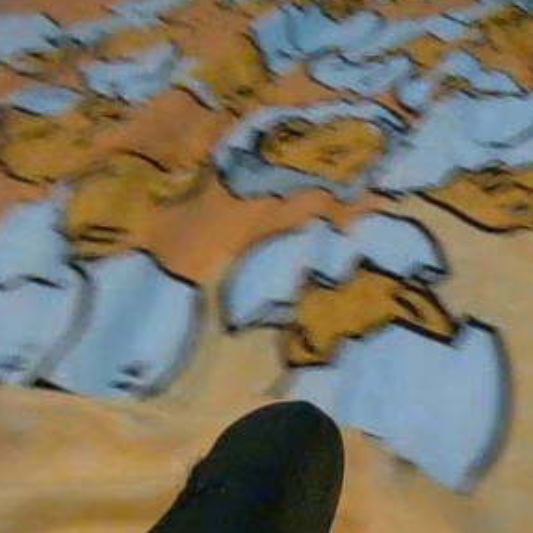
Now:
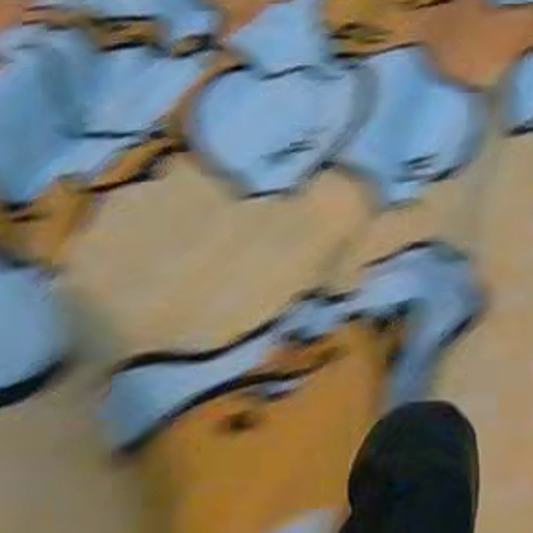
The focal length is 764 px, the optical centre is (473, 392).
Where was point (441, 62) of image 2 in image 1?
[170, 261]
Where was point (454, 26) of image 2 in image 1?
[189, 222]
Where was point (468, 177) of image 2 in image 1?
[179, 387]
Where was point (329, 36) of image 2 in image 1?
[67, 239]
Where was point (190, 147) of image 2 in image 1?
out of view
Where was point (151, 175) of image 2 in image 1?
out of view
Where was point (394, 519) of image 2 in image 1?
on the gripper
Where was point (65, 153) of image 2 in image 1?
out of view
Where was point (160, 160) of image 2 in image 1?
out of view
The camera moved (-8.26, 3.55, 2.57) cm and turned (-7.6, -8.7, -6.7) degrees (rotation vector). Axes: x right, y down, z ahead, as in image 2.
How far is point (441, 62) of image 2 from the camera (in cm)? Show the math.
Match in image 1: (170, 261)
Lens distortion: small
Corrected for the turn = (170, 261) rotated by (7.6, 8.7, 6.7) degrees = (312, 134)
Disparity in x = 312 − 441 = -129 px
Pixels from centre = 312 − 473 = -161 px
Depth = (focal length × move right − pixels from centre × move ahead) / disparity = (764 × (-8.26) − (-161) × 2.57) / (-129) = (-6310.64 − (-413.77)) / (-129) = -5896.87 / (-129) = 45.7 cm
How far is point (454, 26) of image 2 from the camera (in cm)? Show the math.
Match in image 1: (189, 222)
Lens distortion: small
Corrected for the turn = (189, 222) rotated by (7.6, 8.7, 6.7) degrees = (333, 96)
Disparity in x = 333 − 454 = -121 px
Pixels from centre = 333 − 473 = -140 px
Depth = (focal length × move right − pixels from centre × move ahead) / disparity = (764 × (-8.26) − (-140) × 2.57) / (-121) = (-6310.64 − (-359.8)) / (-121) = -5950.84 / (-121) = 49.2 cm
